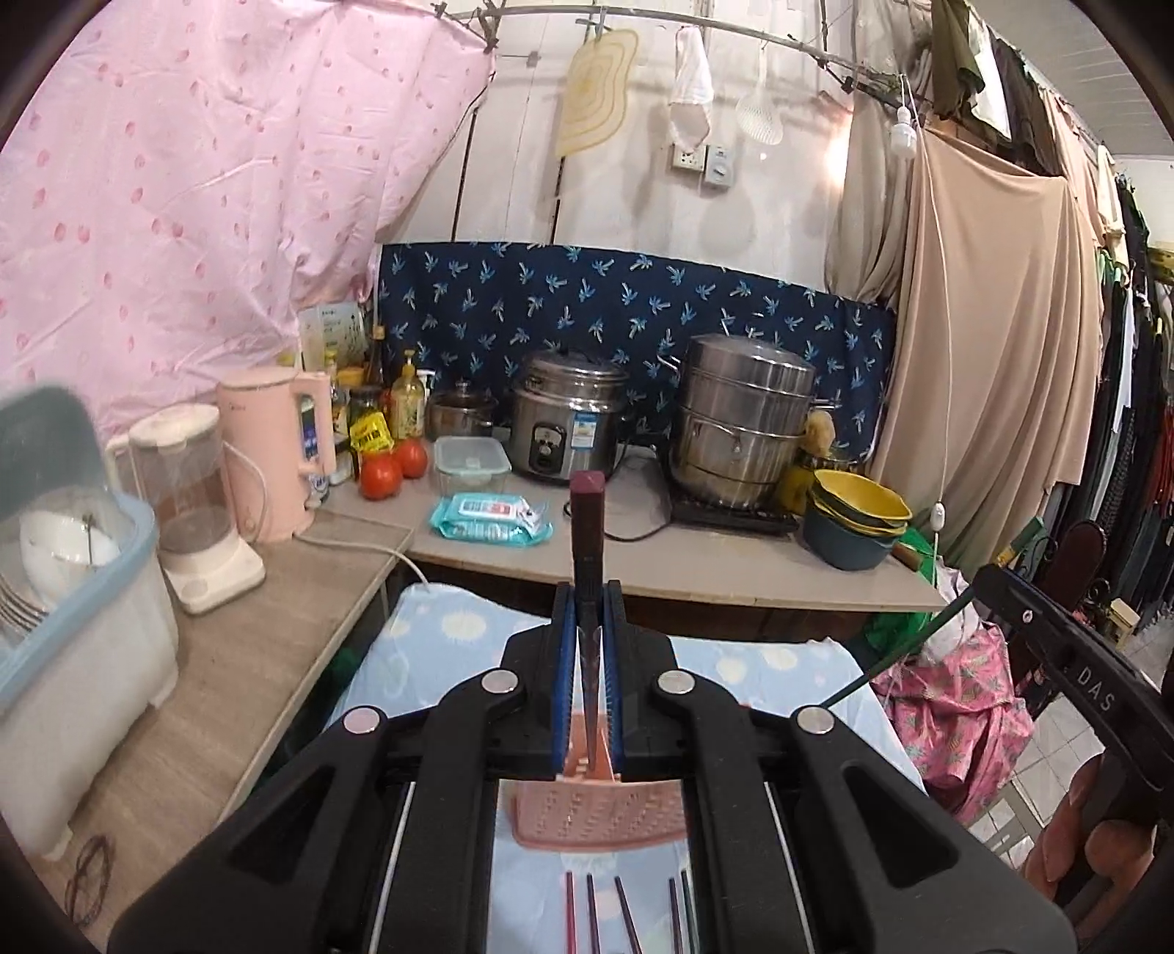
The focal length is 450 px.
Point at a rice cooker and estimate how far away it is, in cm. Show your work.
Location: (569, 395)
Endpoints: (514, 406), (618, 426)
Size in pixels = √((618 - 514)² + (426 - 406)²) = 106 px
True size ≈ 22.7 cm
Distance from the camera = focal length · true size / size in pixels = 450 · 22.7 / 106 = 96.4 cm
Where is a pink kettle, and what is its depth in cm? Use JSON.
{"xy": [271, 468], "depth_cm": 53.0}
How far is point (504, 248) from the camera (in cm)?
104.1
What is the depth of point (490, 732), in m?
0.067
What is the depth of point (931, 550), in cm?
107.0
